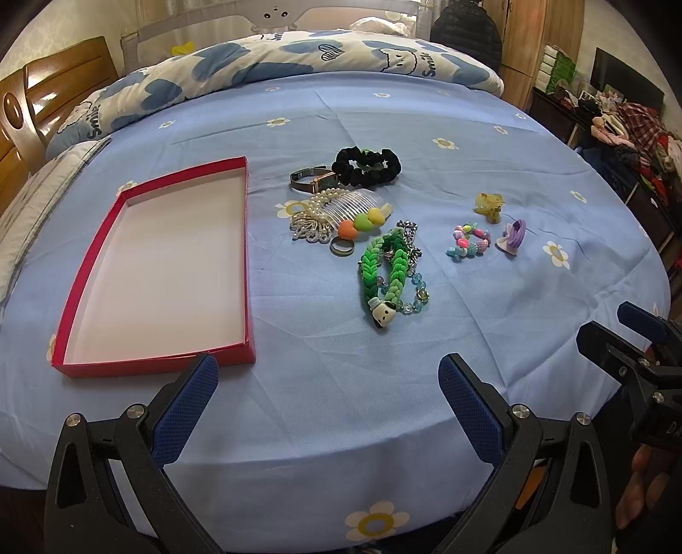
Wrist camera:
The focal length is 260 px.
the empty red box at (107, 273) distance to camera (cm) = 22.9
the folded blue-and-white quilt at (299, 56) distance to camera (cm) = 63.5
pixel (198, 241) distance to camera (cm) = 25.7
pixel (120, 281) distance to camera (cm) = 22.3
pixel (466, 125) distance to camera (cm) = 49.9
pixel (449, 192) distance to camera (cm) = 31.5
